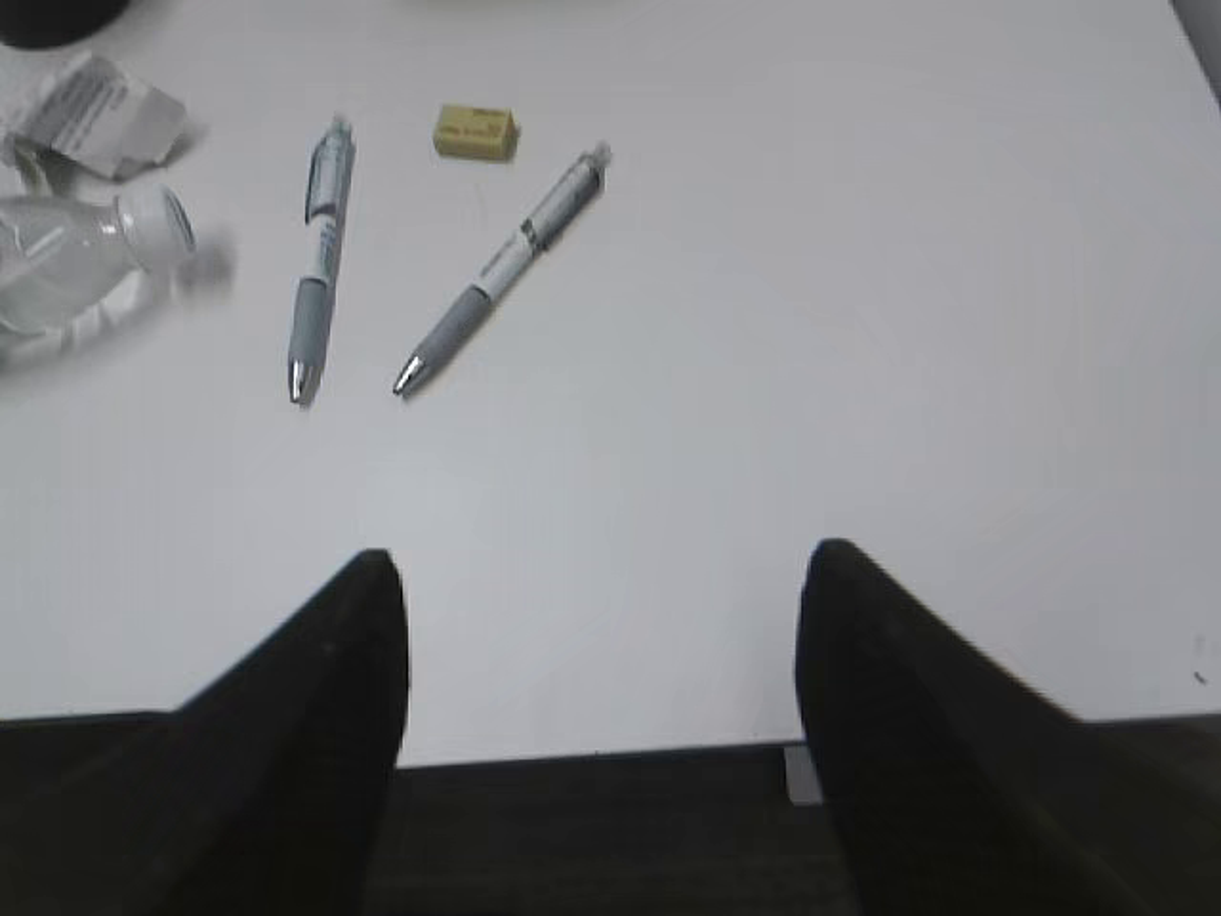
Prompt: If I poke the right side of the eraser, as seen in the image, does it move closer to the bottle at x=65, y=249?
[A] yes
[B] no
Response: [A]

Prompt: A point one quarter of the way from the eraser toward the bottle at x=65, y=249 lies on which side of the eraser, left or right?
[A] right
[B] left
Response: [B]

